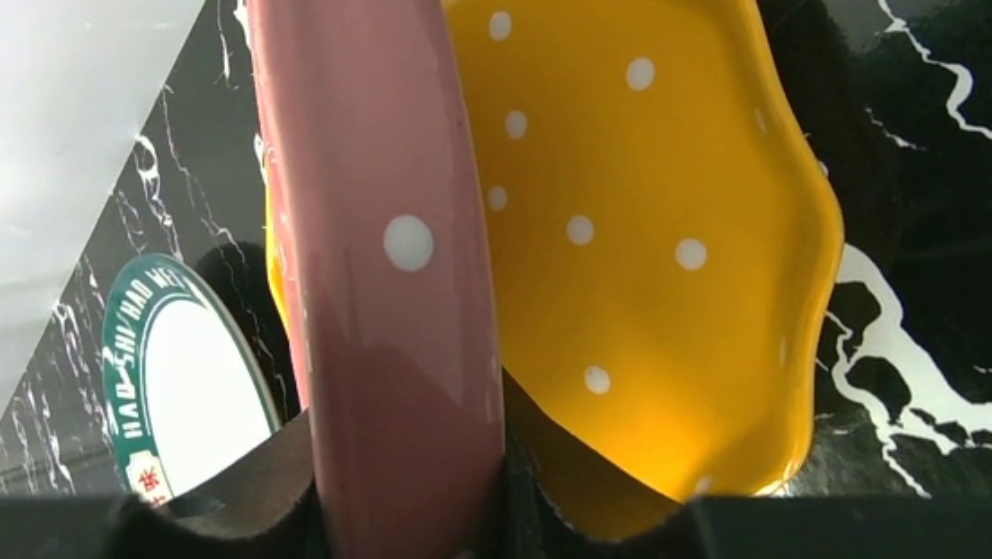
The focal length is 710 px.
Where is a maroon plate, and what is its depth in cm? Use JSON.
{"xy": [372, 169], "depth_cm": 8.0}
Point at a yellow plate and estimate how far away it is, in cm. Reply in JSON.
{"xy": [664, 212], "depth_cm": 16.8}
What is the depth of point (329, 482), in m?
0.08
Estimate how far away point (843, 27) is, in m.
0.14
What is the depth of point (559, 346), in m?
0.20
